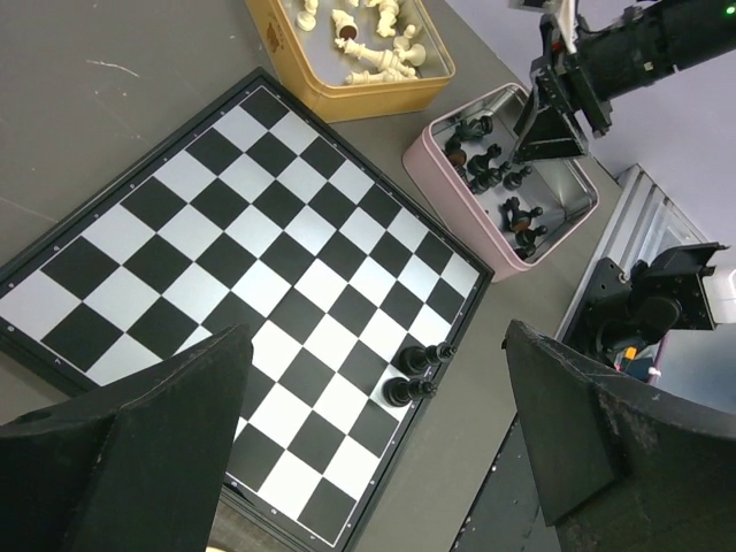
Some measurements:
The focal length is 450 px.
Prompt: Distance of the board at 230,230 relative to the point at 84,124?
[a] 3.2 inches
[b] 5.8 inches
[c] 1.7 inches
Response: [b] 5.8 inches

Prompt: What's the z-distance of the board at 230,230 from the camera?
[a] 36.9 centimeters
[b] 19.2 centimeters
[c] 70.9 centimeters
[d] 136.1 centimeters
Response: [a] 36.9 centimeters

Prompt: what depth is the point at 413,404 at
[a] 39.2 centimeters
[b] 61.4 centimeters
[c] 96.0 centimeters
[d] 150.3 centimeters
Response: [a] 39.2 centimeters

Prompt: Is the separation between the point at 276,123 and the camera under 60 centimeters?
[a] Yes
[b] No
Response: [a] Yes

